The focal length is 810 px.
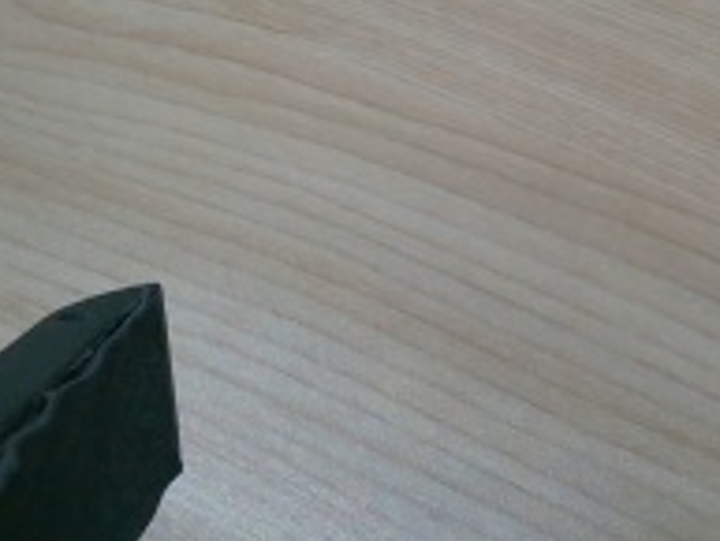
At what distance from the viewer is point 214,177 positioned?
0.169 metres

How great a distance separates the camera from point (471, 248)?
156 mm

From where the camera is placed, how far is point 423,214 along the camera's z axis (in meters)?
0.162

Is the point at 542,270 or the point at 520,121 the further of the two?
the point at 520,121

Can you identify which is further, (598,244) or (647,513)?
(598,244)

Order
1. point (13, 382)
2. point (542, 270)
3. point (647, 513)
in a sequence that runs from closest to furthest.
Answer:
point (13, 382), point (647, 513), point (542, 270)

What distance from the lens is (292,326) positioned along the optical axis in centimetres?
14.8

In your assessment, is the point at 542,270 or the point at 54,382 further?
the point at 542,270

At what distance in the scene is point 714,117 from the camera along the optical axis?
0.572 feet

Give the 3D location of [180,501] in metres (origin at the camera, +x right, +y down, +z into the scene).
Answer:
(-0.027, 0.036, 0.130)

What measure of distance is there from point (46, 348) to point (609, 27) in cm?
16.0

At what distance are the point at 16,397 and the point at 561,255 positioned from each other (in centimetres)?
10.8

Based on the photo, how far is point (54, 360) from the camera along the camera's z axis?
0.251 ft

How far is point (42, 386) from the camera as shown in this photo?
73mm

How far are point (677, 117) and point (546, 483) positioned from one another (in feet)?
0.304

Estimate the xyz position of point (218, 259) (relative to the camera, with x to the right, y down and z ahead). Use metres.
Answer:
(-0.026, -0.002, 0.157)

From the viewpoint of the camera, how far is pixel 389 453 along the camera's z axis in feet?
0.436

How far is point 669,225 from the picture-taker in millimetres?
157

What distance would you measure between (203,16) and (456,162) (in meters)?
0.075

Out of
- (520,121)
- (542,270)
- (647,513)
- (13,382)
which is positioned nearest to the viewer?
(13,382)

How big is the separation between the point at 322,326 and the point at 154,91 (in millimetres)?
72

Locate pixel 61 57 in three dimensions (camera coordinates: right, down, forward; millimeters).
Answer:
(-66, -48, 192)
